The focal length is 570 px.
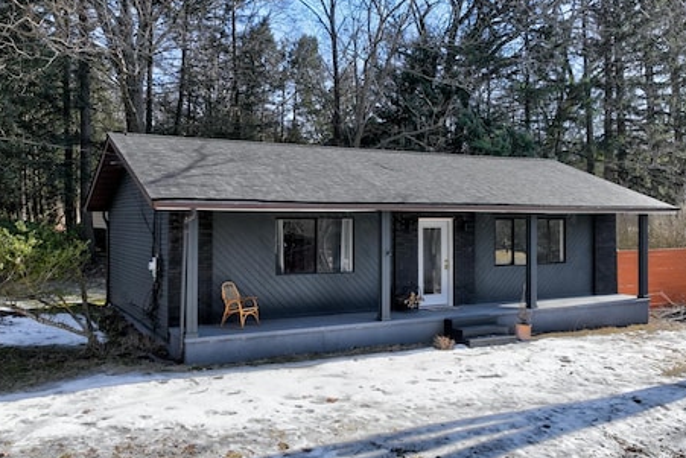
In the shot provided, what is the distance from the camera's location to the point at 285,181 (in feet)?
30.0

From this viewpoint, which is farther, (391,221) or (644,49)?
(644,49)

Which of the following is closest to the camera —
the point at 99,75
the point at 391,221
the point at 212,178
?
the point at 212,178

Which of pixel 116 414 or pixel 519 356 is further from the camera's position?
pixel 519 356

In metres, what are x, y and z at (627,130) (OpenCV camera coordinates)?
(11.40, -3.96, 21.94)

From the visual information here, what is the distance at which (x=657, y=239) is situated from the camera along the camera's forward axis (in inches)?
661

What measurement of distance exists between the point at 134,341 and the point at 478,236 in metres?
6.41

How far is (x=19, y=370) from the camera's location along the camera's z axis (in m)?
7.96

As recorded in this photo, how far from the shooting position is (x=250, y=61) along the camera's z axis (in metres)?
23.7

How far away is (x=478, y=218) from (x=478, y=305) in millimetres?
1702

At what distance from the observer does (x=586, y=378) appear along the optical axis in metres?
7.51

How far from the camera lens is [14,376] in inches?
302

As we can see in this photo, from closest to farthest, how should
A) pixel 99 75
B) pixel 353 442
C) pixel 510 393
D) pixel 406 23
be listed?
pixel 353 442, pixel 510 393, pixel 99 75, pixel 406 23

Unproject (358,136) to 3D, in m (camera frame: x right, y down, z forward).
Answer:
(0.61, -3.57, 21.88)

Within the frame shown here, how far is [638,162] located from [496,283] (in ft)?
43.8

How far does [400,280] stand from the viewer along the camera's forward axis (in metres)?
10.6

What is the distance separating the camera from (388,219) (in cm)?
918

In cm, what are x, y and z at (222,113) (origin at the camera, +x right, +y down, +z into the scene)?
(-461, -450, 2252)

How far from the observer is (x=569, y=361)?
839 centimetres

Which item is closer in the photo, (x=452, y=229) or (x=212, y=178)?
(x=212, y=178)

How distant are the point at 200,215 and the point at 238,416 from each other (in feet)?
12.7

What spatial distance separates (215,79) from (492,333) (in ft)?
53.9

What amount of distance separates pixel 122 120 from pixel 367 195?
854 inches
